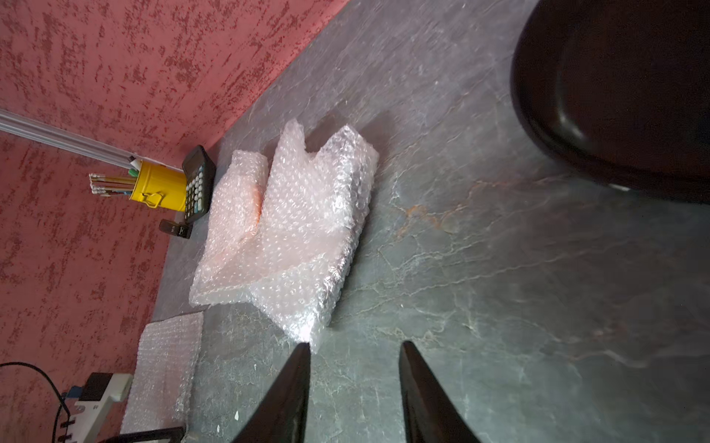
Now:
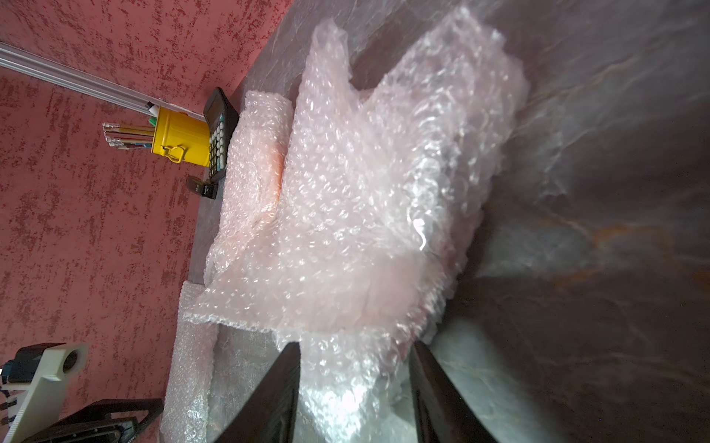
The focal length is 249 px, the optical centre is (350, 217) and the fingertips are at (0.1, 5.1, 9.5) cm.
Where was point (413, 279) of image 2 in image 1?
[338, 240]
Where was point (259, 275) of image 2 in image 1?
[250, 262]
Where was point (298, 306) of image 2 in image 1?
[279, 265]
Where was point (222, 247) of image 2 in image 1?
[210, 264]
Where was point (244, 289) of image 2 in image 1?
[240, 271]
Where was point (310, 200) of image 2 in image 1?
[283, 214]
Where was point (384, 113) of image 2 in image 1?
[321, 164]
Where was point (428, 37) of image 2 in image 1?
[336, 135]
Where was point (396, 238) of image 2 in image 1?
[329, 223]
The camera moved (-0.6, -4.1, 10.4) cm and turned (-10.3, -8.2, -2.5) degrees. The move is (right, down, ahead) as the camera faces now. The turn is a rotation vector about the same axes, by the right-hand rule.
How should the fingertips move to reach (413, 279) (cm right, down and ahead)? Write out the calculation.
Match in image 1: (338, 240)
Lens distortion: small
Corrected for the turn = (338, 240) rotated by (10.3, 8.2, 2.5) degrees = (374, 195)
Disparity in y = 195 - 279 = -84 px
Pixels from centre = 195 - 217 = -22 px
Depth = (focal length * move down - pixels from centre * move ahead) / disparity = (249 * (-4.1) - (-22) * 10.4) / (-84) = (-1020.9 - (-228.8)) / (-84) = -792.1 / (-84) = 9.4 cm
Right of the camera = (x - centre x) * depth / focal length = (413 - 350) * 9.4 / 249 = 2.4 cm
Down from the camera = (y - centre y) * depth / focal length = (279 - 217) * 9.4 / 249 = 2.3 cm
Offset = (right, down, depth) - fingertips = (2.4, 2.3, 9.4) - (0.1, 5.1, 9.5) = (2.3, -2.8, -0.1) cm
Would the fingertips close on that exact spot? no
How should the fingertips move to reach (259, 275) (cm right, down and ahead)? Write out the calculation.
Match in image 1: (250, 262)
Lens distortion: small
Corrected for the turn = (250, 262) rotated by (10.3, 8.2, 2.5) degrees = (290, 212)
Disparity in y = 212 - 275 = -63 px
Pixels from centre = 212 - 217 = -5 px
Depth = (focal length * move down - pixels from centre * move ahead) / disparity = (249 * (-4.1) - (-5) * 10.4) / (-63) = (-1020.9 - (-52)) / (-63) = -968.9 / (-63) = 15.4 cm
Right of the camera ≈ -5.6 cm
Down from the camera ≈ 3.4 cm
Offset = (right, down, depth) - fingertips = (-5.6, 3.4, 15.4) - (0.1, 5.1, 9.5) = (-5.7, -1.7, 5.9) cm
Would the fingertips close on that exact spot? no
